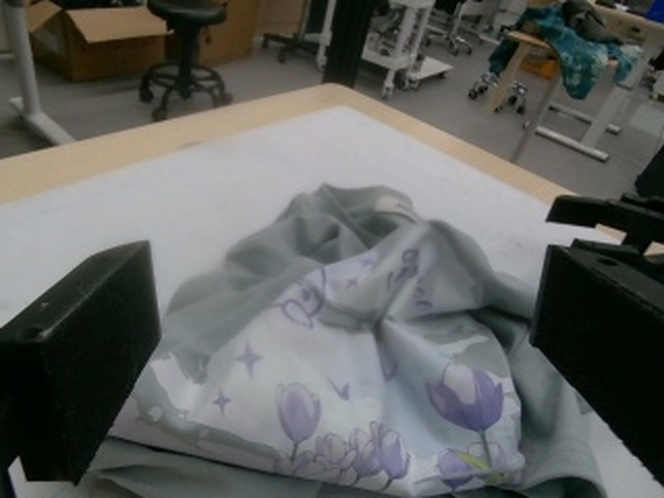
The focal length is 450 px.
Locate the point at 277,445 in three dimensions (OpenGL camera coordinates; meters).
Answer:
(-0.022, -0.079, -0.180)

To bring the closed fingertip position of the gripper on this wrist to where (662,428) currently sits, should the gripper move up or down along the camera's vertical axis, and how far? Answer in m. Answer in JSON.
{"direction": "down", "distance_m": 0.019}

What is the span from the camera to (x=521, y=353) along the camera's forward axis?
0.243 m

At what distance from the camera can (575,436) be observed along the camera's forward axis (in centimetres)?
20.8

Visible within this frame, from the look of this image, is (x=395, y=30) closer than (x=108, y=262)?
No

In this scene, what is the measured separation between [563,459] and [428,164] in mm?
365

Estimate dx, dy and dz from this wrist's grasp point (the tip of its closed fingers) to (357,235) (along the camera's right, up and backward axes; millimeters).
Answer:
(15, 17, -191)

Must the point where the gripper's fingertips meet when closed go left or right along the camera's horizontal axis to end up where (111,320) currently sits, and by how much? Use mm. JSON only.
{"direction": "left", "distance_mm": 40}

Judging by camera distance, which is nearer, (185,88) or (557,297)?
(557,297)

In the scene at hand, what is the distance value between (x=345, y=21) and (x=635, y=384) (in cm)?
139.7

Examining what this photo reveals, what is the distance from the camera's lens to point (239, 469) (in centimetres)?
18.7

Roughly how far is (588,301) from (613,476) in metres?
0.225

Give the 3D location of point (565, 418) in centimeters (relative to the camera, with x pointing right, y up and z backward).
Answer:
(10.7, -7.8, -21.5)

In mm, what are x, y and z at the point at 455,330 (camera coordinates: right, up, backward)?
(66, -45, -250)

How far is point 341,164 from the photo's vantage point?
1.527ft

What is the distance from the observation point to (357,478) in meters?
0.189

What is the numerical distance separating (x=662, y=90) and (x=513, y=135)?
2.188 m

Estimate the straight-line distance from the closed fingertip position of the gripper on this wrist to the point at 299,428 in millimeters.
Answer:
97

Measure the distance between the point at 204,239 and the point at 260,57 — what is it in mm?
2744

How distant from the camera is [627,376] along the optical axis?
0.255ft

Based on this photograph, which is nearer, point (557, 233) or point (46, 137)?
point (557, 233)

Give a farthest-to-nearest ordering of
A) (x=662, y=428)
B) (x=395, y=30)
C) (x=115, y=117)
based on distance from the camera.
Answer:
1. (x=395, y=30)
2. (x=115, y=117)
3. (x=662, y=428)

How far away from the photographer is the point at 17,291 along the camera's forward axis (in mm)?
247

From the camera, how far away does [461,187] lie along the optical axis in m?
0.486

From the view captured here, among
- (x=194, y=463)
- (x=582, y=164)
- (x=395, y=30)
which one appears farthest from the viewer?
(x=395, y=30)

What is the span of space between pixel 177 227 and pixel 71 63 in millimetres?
2044

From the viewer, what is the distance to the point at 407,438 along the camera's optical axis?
0.205 metres
